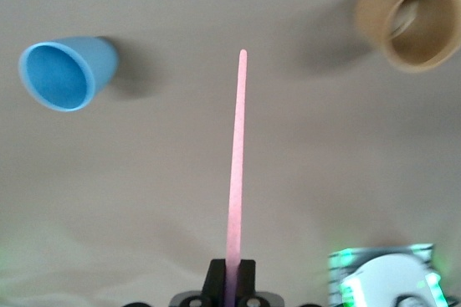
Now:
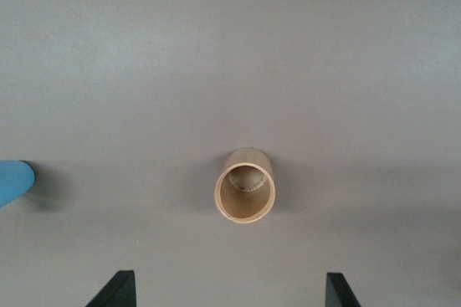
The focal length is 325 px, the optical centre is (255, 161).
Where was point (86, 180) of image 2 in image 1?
[180, 51]
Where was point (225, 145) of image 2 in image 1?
out of view
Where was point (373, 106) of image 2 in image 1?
out of view
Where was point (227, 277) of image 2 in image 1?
[352, 147]
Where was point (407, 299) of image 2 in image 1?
out of view
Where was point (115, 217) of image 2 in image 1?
[220, 94]
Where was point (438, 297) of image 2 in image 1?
out of view
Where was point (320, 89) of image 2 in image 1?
out of view
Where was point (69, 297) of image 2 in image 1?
[180, 187]
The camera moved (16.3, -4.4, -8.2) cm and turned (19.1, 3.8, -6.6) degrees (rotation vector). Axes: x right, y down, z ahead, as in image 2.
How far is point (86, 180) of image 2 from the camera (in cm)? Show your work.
In image 1: (180, 51)
Lens distortion: small
Corrected for the turn = (180, 51) rotated by (-19.1, -3.8, 6.6) degrees = (168, 154)
Disparity in x = 168 - 86 = 82 px
Pixels from centre = 168 - 255 = -87 px
Depth = (focal length · move right - pixels from centre · move ahead) / disparity = (325 · 16.3 - (-87) · (-8.2)) / 82 = (5297.5 - 713.4) / 82 = 4584.1 / 82 = 55.9 cm
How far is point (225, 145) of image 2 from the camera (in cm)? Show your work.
In image 1: out of view, so can't triangulate
Depth by eye ≈ 53.4 cm
